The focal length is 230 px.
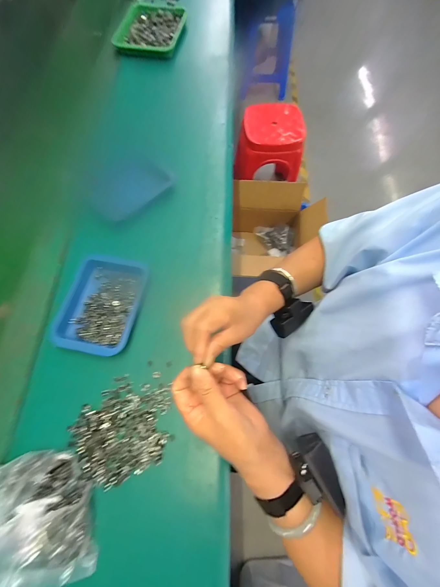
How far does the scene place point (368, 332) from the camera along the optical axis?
0.242 m

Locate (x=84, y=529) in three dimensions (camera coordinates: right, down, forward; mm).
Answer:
(-160, 279, 273)

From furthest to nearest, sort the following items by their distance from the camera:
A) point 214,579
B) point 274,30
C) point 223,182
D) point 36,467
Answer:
point 274,30, point 214,579, point 223,182, point 36,467

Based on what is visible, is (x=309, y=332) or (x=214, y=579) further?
(x=214, y=579)

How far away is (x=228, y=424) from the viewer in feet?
0.770

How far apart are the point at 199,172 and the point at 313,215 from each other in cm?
79.2

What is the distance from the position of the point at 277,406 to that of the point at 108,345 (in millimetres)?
296

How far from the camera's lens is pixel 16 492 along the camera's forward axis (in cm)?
26.2

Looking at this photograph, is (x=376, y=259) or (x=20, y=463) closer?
(x=376, y=259)

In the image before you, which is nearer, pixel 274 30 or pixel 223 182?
pixel 223 182

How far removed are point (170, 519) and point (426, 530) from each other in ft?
2.671

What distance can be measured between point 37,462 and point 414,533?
1.320 feet

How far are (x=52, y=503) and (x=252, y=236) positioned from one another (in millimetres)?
1201

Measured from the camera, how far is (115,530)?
2.071ft

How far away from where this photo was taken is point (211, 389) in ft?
0.796

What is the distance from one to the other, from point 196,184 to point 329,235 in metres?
0.322

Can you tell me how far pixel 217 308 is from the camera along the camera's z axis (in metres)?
0.257

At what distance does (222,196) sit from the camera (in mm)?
474

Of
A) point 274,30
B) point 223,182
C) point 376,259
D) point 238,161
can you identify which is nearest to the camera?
point 376,259

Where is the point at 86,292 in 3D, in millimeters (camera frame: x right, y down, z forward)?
(-225, -1, 389)

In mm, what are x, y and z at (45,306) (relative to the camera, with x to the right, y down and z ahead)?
(-294, 23, 387)

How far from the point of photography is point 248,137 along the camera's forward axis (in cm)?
98.2

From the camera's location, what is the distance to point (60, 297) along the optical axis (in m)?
0.389
